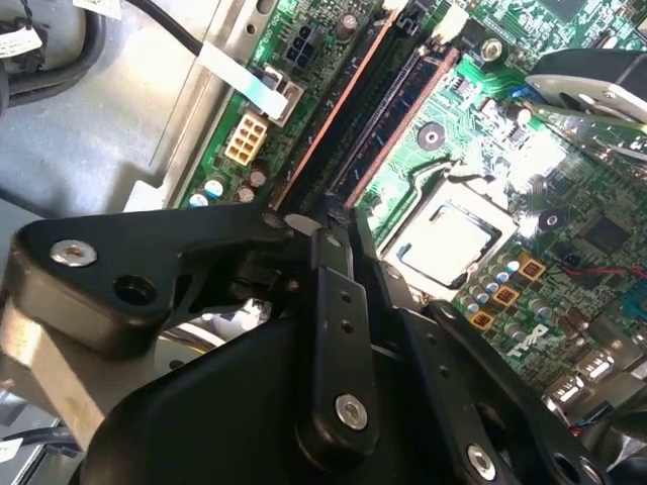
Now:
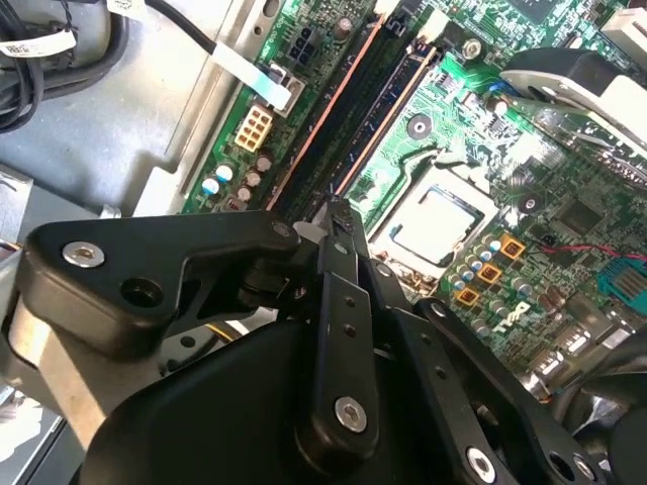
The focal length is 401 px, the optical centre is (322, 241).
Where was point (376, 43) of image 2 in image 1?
[385, 44]
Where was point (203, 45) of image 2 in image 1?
[188, 46]
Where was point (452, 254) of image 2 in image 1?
[465, 275]
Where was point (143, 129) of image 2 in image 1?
[124, 139]
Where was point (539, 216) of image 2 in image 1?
[561, 234]
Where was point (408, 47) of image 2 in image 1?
[421, 48]
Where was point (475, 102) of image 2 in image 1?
[494, 109]
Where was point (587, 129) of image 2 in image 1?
[634, 144]
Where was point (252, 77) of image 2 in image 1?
[243, 82]
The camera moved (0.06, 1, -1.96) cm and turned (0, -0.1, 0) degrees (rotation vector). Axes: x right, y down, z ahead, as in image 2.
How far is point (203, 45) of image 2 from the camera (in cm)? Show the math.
In image 1: (188, 46)
Lens distortion: small
Corrected for the turn = (188, 46) rotated by (0, 0.1, 0) degrees = (189, 46)
Disparity in x = 189 - 203 = -14 px
Pixels from centre = 189 - 322 = -133 px
Depth = (focal length * move right - pixels from centre * move ahead) / disparity = (401 * 0.06 - (-133) * (-1.96)) / (-14) = (24.06 - 260.68) / (-14) = -236.62 / (-14) = 16.9 cm
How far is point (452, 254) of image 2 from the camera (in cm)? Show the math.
In image 1: (465, 275)
Lens distortion: small
Corrected for the turn = (465, 275) rotated by (0, 0.1, 0) degrees = (466, 275)
Disparity in y = 275 - 254 = 21 px
Pixels from centre = 275 - 241 = 34 px
Depth = (focal length * move down - pixels from centre * move ahead) / disparity = (401 * 1 - 34 * (-1.96)) / 21 = (401 - (-66.64)) / 21 = 467.64 / 21 = 22.3 cm
